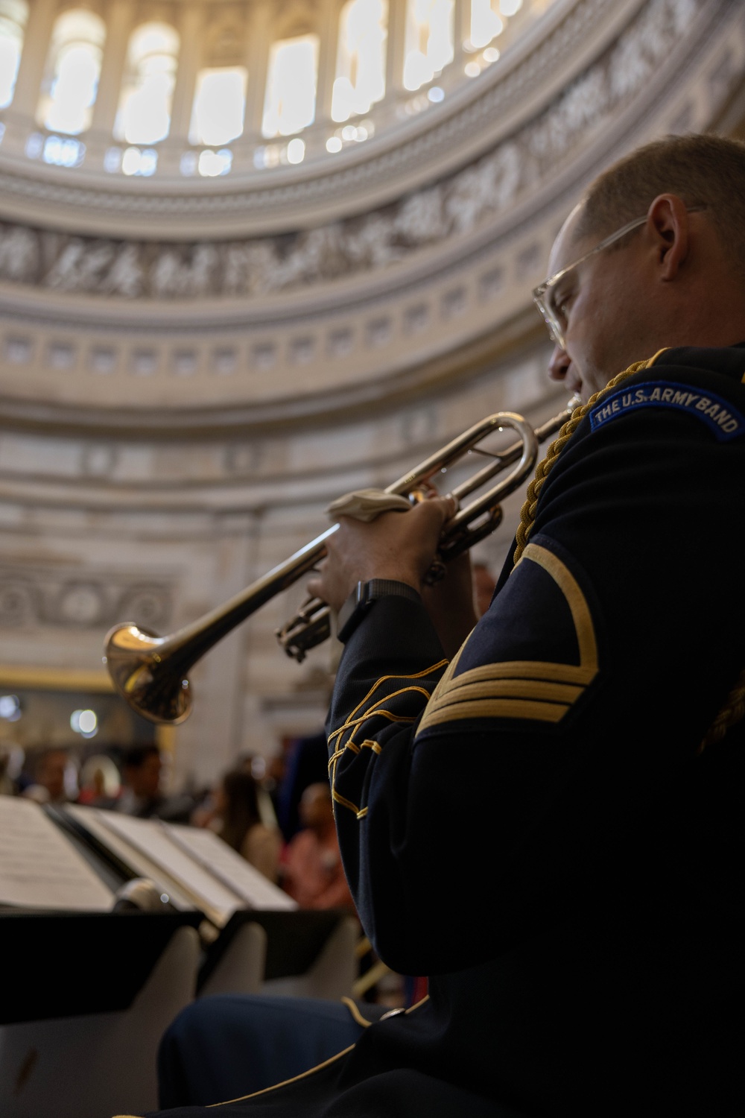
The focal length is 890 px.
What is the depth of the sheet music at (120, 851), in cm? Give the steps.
Edges: (71, 804), (187, 908)
Real size ≈ 40.7 cm
Size in pixels = sqrt((187 - 71)^2 + (908 - 804)^2) = 156 px
Distance from the camera = focal length * real size / size in pixels = 890 * 40.7 / 156 = 232.2 cm
